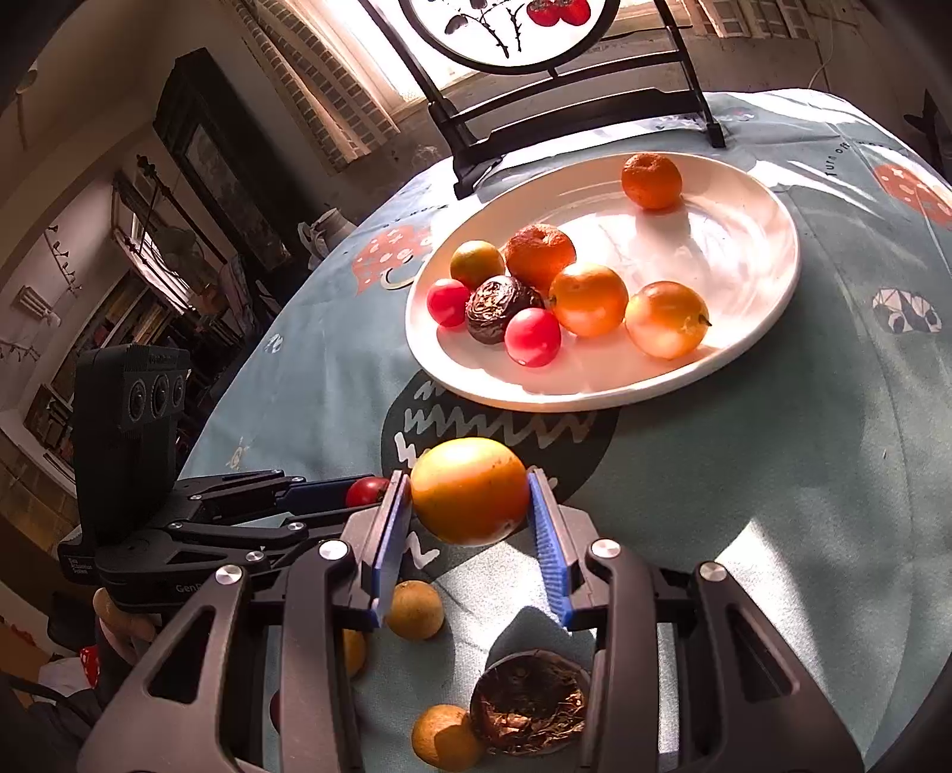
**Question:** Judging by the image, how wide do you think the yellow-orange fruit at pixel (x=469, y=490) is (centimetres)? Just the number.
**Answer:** 3.6

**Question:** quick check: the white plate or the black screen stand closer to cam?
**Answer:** white plate

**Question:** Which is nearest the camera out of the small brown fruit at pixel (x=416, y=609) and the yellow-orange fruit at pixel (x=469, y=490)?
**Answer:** yellow-orange fruit

